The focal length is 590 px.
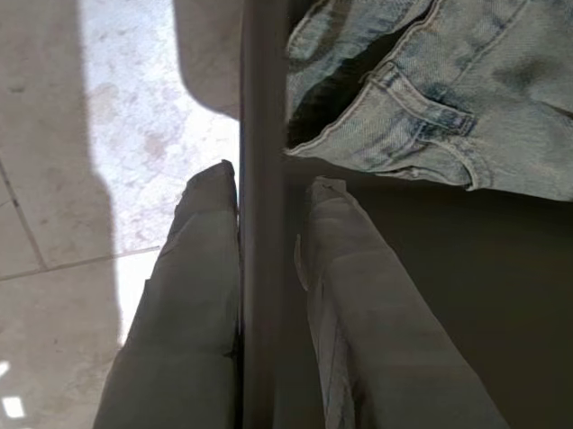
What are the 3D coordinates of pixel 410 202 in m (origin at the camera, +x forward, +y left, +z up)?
(0.301, -0.060, 0.006)

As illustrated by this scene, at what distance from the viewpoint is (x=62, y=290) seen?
471 millimetres

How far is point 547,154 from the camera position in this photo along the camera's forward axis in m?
0.28

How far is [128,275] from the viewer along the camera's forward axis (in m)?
0.47

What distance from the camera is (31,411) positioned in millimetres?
529

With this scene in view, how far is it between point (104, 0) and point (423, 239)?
258mm

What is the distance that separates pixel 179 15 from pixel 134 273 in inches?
8.23

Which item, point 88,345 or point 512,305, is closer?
point 512,305

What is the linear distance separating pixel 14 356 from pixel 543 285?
43.0cm

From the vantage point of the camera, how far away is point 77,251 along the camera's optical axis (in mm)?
456

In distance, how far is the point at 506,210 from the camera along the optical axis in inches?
12.10

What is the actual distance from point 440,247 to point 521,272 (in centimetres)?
3.8

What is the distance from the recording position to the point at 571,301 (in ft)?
0.91

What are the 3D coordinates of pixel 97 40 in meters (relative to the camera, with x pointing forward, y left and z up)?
(0.387, 0.130, 0.119)

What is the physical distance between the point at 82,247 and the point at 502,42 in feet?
1.11

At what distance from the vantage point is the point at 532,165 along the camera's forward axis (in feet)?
0.92

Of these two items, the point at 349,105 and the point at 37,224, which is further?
the point at 37,224

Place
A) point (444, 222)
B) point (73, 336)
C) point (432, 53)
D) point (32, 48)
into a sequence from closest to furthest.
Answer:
point (432, 53) → point (444, 222) → point (32, 48) → point (73, 336)

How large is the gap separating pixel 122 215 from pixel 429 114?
0.874 feet

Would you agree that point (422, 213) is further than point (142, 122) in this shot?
No

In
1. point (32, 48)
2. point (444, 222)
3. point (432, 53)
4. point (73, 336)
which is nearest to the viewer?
point (432, 53)

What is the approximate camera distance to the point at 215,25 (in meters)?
0.40

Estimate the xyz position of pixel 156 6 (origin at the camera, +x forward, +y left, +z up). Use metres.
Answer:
(0.384, 0.088, 0.140)
